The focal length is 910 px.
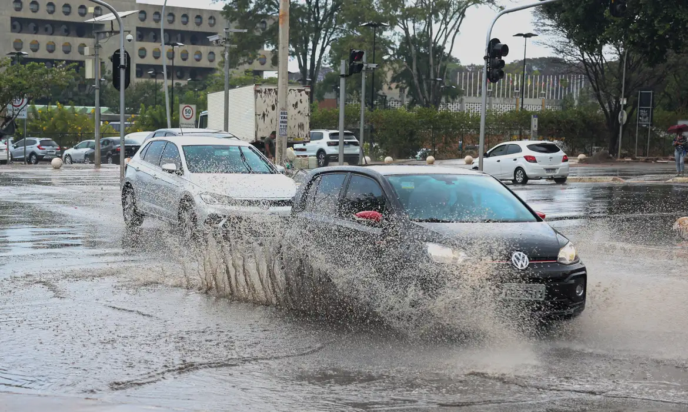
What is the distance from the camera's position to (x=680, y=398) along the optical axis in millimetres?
5516

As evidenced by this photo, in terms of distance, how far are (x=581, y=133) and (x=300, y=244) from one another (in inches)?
1964

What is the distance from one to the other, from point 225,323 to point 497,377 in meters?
2.64

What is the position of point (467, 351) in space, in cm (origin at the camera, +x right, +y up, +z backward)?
(91, -107, -670)

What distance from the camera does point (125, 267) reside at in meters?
10.7

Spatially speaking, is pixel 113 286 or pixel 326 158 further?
pixel 326 158

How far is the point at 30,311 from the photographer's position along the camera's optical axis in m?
8.05

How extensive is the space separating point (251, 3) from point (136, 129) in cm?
1288

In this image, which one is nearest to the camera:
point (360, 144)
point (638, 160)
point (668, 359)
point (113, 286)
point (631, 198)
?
point (668, 359)

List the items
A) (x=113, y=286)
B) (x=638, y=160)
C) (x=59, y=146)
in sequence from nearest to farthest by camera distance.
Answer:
(x=113, y=286) → (x=638, y=160) → (x=59, y=146)

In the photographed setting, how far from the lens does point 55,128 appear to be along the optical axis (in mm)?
60688

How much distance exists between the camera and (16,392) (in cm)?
554

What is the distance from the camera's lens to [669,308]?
8.70 m

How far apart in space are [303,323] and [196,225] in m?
5.39

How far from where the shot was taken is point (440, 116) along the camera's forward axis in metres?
52.4

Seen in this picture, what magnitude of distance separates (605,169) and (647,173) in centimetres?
420

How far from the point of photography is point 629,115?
5284 cm

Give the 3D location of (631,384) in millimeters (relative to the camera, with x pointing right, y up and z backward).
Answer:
(1843, -1141, -5852)

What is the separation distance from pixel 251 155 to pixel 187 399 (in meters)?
9.45

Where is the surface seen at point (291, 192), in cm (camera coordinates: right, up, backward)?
(-75, 20, -1296)

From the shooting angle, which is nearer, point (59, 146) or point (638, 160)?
point (638, 160)

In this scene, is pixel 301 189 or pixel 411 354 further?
pixel 301 189

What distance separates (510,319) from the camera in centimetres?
715
